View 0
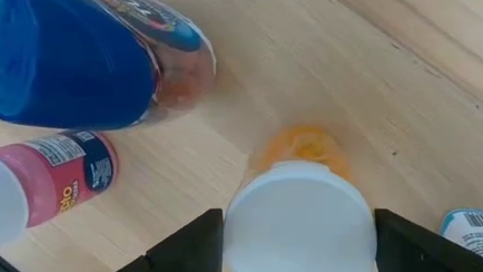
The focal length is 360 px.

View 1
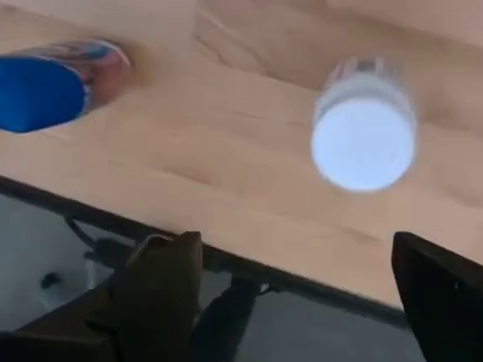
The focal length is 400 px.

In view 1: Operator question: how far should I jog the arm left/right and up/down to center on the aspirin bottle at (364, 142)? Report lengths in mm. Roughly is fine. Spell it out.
Right thirty-three millimetres; up ten millimetres.
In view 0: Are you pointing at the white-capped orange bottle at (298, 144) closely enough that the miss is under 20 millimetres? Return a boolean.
True
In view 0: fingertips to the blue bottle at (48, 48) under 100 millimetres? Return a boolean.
True
